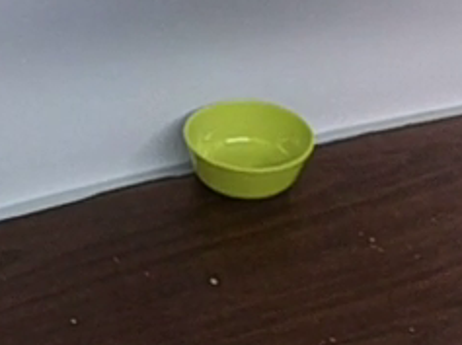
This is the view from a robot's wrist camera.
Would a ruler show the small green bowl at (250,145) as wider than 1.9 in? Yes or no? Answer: Yes.
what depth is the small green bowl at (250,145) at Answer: Around 607 mm.
